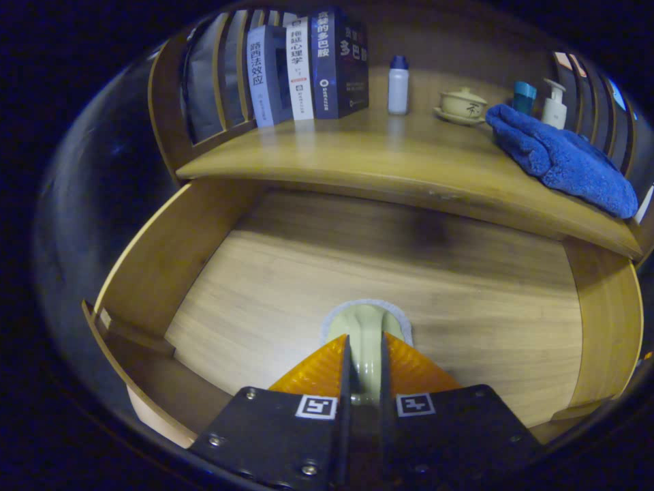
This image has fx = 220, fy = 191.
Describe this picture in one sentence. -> A gripper with orange fingers reaches over an open wooden compartment, with several items on the surface behind it.
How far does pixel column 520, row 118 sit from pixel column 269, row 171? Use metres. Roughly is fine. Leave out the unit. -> 0.26
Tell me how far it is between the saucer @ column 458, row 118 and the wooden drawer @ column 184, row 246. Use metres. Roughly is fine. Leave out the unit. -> 0.42
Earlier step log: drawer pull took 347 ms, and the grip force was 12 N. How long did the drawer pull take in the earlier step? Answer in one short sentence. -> The drawer pull took 347 ms.
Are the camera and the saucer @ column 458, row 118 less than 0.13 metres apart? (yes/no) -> No
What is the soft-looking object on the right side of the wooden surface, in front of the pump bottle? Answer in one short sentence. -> It is a blue towel.
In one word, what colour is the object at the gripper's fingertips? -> Green
